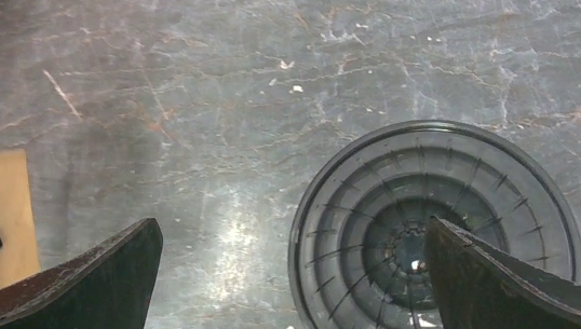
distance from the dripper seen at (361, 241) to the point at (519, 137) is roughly 0.229 m
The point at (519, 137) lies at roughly 0.363 m from the camera.
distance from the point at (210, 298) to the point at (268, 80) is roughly 0.196 m
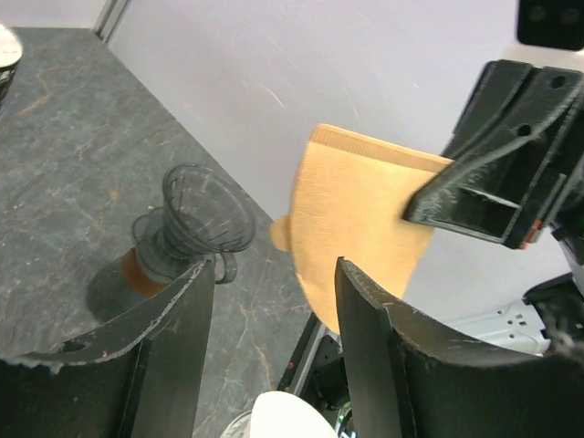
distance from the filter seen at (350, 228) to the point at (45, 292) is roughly 0.384 m
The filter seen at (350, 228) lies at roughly 0.203 m from the camera.
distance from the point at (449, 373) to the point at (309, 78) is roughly 0.740 m
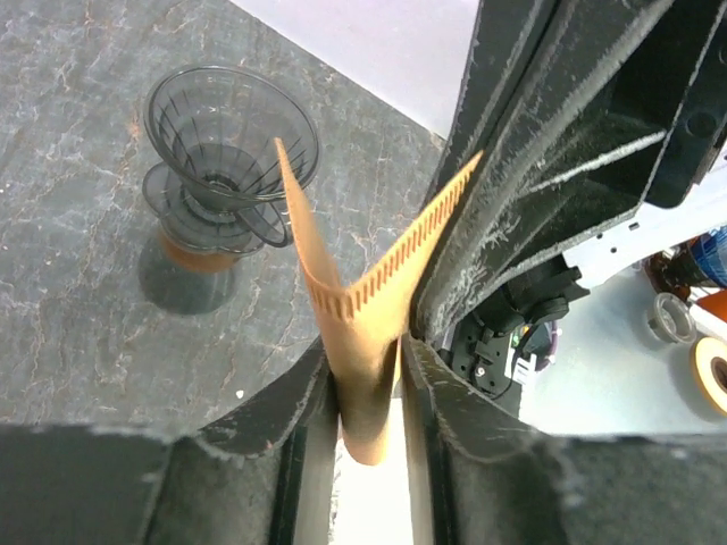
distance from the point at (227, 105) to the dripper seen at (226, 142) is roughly 0.025 m
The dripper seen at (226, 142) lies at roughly 0.333 m from the camera.
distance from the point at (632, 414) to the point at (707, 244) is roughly 0.311 m
